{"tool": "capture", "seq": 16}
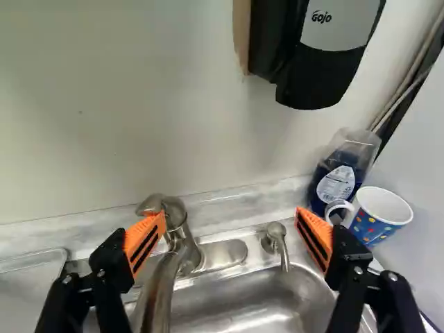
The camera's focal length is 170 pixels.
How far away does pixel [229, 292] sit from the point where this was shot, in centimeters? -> ~37.2cm
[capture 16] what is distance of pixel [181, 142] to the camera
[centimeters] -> ~29.7cm
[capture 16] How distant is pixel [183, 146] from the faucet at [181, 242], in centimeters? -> ~16.7cm
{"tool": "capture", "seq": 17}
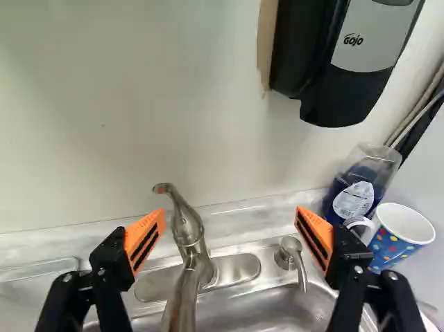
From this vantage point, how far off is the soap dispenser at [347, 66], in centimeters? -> ~15.8cm
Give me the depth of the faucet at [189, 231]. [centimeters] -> ~23.9cm
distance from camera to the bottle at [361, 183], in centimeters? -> ~30.8cm
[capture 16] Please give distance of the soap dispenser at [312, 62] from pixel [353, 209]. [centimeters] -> ~28.0cm
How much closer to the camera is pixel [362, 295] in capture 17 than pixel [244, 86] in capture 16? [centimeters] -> 17.0cm
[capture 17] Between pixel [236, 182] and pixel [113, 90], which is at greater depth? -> pixel [236, 182]
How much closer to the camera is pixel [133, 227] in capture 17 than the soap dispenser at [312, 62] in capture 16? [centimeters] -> 2.8cm
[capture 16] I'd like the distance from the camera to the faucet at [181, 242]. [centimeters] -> ~27.1cm
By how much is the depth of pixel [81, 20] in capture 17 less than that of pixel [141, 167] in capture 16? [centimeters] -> 14.6cm
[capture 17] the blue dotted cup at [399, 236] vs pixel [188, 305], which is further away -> the blue dotted cup at [399, 236]
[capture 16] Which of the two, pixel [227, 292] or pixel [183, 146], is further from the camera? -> pixel [227, 292]
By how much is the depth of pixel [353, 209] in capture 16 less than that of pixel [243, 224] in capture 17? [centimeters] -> 9.1cm
